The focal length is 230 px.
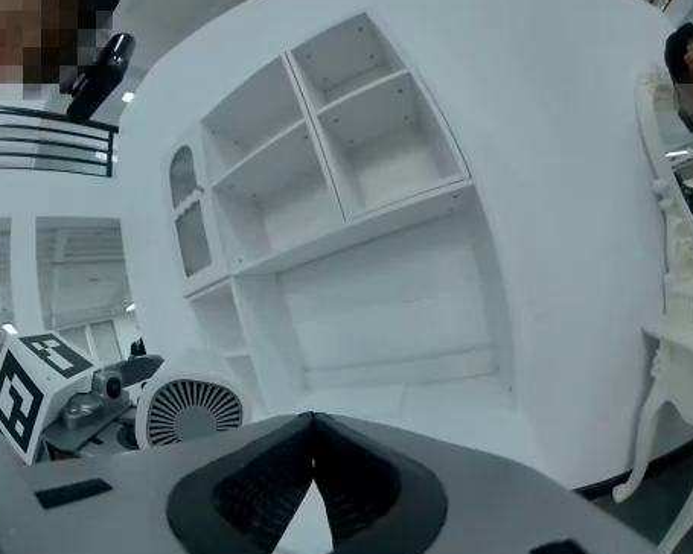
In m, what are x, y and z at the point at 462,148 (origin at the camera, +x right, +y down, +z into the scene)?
(0.245, -0.272, 0.442)

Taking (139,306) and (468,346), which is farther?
(139,306)

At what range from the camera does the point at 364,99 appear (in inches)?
21.20

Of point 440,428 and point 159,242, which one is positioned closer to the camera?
point 440,428

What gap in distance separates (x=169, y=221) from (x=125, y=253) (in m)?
1.418

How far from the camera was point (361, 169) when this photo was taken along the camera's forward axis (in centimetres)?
76.2

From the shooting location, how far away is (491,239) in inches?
17.77

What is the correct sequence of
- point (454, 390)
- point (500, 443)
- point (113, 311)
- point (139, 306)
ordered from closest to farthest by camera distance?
point (500, 443), point (454, 390), point (139, 306), point (113, 311)

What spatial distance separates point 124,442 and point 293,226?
2.728 ft

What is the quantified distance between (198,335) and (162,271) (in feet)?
2.772

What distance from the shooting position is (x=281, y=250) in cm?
60.3

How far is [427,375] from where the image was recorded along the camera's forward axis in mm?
698

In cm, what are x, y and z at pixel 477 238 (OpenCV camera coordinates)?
(33.9, -10.5, 56.9)

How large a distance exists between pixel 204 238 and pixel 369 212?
567 mm

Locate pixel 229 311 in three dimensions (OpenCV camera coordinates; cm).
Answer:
(-50.8, 14.3, 91.0)

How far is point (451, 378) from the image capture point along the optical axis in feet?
2.193

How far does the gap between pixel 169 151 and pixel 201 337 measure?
812mm

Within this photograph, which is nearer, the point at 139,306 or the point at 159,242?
the point at 159,242

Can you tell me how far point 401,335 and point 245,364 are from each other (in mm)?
623

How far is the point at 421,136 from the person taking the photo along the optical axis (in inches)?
26.93

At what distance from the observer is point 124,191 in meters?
1.482

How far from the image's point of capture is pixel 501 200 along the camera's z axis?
42.8 centimetres

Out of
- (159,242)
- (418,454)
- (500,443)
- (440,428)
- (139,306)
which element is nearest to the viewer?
(418,454)
